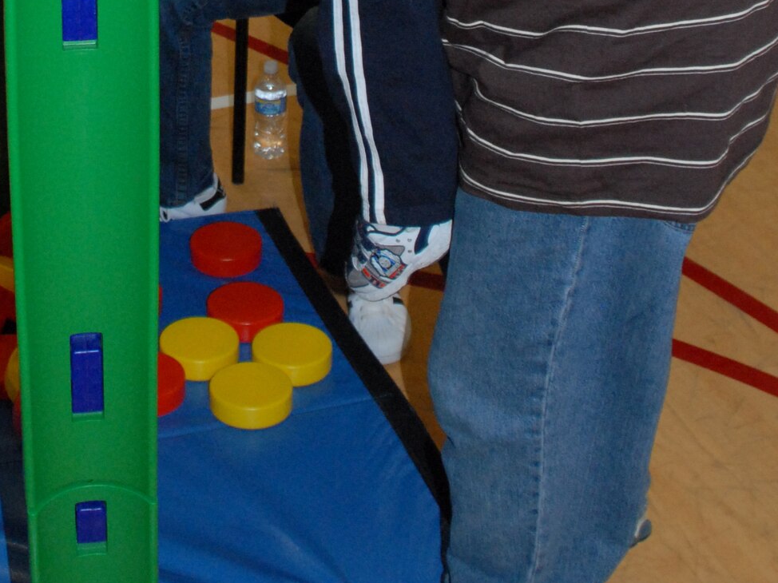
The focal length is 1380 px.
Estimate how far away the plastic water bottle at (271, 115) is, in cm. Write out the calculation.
Endpoints: (272, 59), (267, 159)
Real size ≈ 23.3 cm
Apparent size = √((272 - 267)² + (159 - 59)²) = 100 px
Depth = focal length × real size / apparent size = 1380 × 23.3 / 100 = 321.5 cm
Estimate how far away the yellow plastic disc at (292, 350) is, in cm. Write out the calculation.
Endpoints: (251, 354), (332, 354)
Real size ≈ 13.6 cm
Apparent size = 332 - 251 = 81 px
Depth = focal length × real size / apparent size = 1380 × 13.6 / 81 = 231.7 cm
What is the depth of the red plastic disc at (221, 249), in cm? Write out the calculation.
Endpoints: (189, 249), (262, 249)
Real size ≈ 13.7 cm
Apparent size = 262 - 189 = 73 px
Depth = focal length × real size / apparent size = 1380 × 13.7 / 73 = 259.0 cm
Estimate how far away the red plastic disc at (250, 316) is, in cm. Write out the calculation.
Endpoints: (206, 310), (283, 310)
Real size ≈ 13.8 cm
Apparent size = 283 - 206 = 77 px
Depth = focal length × real size / apparent size = 1380 × 13.8 / 77 = 247.3 cm
